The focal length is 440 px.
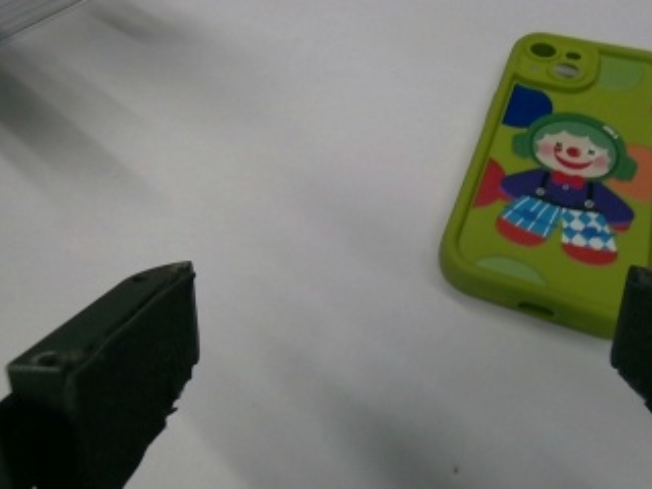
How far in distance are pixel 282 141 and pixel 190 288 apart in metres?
0.13

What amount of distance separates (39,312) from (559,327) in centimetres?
19.0

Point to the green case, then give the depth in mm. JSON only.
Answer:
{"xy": [565, 174], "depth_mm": 170}

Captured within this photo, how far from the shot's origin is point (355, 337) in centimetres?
15.2

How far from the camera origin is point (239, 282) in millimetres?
171

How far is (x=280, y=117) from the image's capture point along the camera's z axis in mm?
218

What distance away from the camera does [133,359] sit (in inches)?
2.76

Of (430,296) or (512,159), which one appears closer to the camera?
(430,296)

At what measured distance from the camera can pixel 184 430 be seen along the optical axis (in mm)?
144

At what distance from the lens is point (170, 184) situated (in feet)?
0.67

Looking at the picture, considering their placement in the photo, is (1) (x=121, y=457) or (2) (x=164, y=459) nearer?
(1) (x=121, y=457)

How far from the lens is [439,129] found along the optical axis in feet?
0.65

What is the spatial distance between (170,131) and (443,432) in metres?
0.18

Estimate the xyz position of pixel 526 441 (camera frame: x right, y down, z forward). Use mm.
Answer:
(60, 59, 127)

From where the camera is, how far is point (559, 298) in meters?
0.14

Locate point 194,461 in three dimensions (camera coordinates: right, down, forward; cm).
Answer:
(-4.0, 6.7, 13.9)

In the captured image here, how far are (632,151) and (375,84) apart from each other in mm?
120

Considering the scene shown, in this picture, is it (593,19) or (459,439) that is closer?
(459,439)
